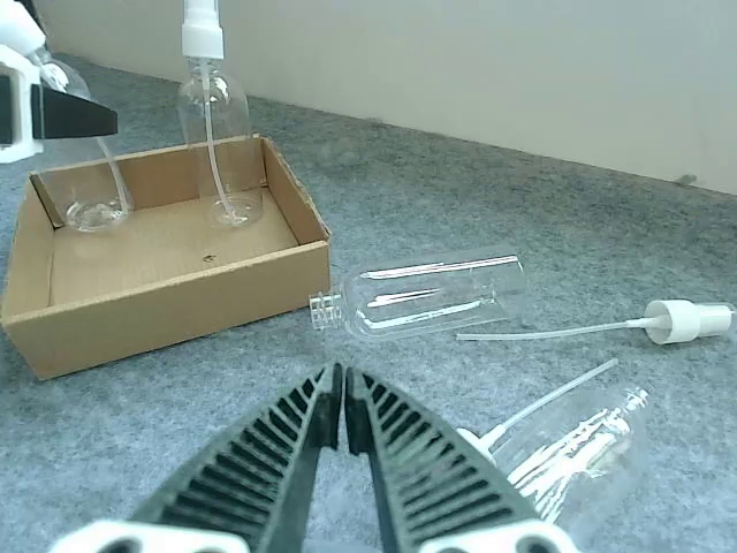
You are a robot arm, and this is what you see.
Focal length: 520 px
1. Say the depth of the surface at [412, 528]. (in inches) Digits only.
3.2
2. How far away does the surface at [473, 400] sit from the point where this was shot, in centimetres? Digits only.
24.8
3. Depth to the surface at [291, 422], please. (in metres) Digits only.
0.108
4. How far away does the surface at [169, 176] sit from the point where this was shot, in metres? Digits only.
0.365
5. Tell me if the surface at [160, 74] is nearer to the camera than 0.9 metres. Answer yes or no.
yes
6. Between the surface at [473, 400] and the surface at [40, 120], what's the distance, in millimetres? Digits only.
235
